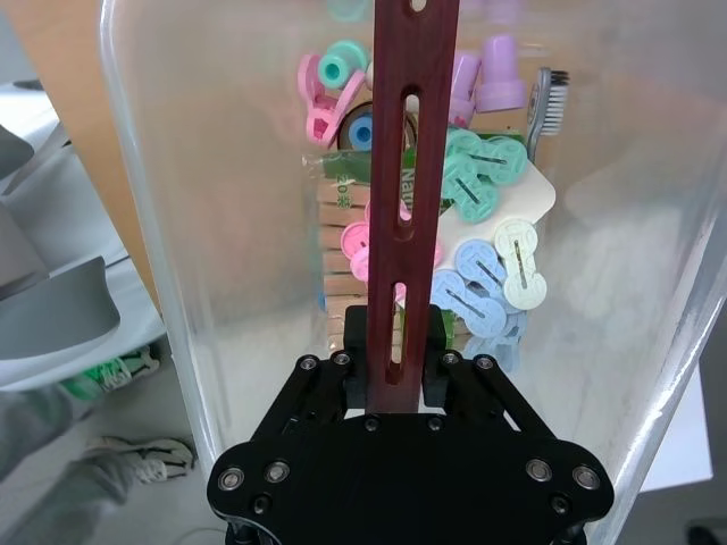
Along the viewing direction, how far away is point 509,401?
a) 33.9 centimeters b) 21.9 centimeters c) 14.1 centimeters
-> c
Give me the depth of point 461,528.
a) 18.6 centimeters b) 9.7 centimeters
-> b
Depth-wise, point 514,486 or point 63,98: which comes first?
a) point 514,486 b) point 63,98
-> a
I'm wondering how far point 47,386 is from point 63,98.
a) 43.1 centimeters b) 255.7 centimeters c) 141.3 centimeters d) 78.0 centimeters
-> d
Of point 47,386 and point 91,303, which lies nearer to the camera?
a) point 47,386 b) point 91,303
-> b
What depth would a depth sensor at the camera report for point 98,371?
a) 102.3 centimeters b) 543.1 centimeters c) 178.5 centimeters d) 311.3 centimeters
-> a
